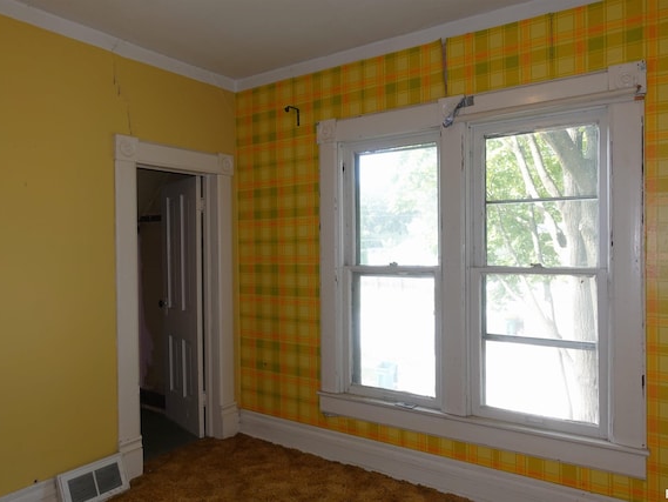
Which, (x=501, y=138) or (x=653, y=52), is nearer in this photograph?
(x=653, y=52)

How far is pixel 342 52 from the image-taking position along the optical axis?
123 inches

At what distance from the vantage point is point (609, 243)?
2.33 meters

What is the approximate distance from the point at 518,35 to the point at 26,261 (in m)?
2.79

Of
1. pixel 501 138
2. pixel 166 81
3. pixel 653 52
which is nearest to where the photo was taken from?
pixel 653 52

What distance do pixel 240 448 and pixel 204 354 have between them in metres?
0.72

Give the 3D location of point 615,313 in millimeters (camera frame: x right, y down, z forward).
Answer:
(1320, 292, 2311)

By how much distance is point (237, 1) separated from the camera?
96.2 inches

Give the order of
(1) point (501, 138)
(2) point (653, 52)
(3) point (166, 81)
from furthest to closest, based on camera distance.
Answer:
1. (3) point (166, 81)
2. (1) point (501, 138)
3. (2) point (653, 52)

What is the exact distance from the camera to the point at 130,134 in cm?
297

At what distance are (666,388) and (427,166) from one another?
5.29 ft

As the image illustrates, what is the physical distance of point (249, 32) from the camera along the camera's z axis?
2.81m

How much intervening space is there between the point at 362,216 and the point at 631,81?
159cm

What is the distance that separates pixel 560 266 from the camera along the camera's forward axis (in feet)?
8.21

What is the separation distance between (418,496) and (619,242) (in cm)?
168

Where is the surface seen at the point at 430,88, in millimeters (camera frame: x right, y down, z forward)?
(552, -931, 2818)

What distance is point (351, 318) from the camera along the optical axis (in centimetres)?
318

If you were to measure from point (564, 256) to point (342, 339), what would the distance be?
4.62 ft

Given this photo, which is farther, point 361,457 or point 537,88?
point 361,457

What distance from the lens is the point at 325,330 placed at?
3193mm

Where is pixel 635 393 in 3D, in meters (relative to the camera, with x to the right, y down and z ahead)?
(1.39, 0.65, 2.27)

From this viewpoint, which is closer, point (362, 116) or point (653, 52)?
point (653, 52)

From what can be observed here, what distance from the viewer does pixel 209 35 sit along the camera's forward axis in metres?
2.84
